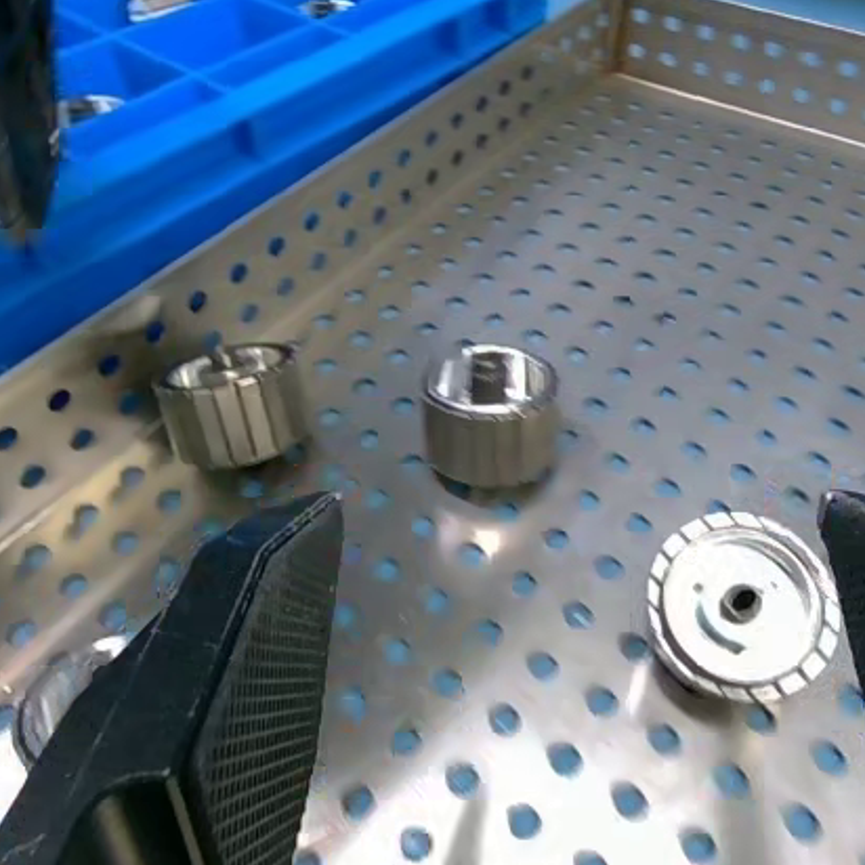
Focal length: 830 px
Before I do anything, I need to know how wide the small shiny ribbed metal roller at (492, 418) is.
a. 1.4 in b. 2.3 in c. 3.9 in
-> a
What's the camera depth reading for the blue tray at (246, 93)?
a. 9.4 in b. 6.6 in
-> a
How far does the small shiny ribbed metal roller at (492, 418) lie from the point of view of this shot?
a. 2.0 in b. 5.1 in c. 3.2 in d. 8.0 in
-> d
